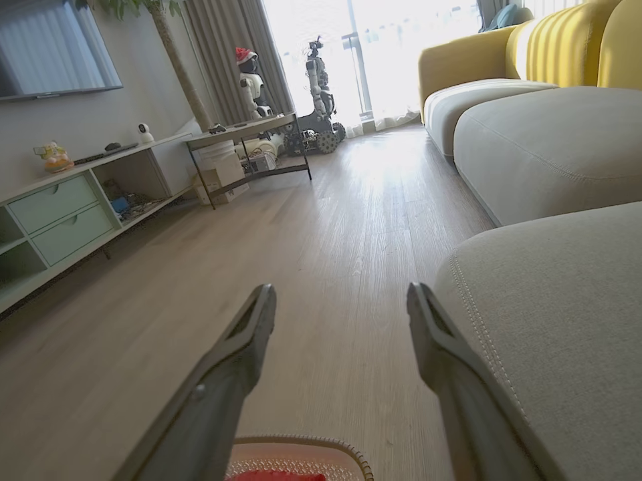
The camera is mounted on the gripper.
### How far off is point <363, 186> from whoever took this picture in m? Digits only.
2.06

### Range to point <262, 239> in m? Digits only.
1.67

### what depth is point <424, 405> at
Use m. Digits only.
0.63

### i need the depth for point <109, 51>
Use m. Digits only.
2.59

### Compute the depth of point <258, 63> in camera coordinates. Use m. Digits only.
3.77

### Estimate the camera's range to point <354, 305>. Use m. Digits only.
0.98

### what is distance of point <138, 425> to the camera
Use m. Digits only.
0.79

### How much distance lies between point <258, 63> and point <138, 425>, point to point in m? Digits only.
3.84

